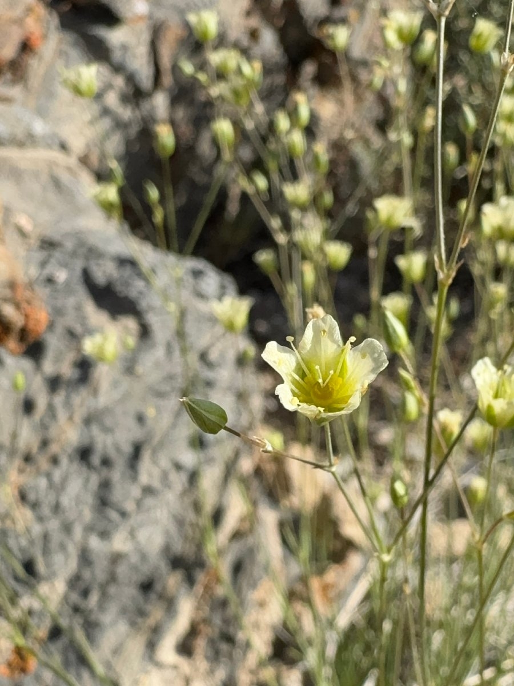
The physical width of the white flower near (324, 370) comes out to 1.1 cm.
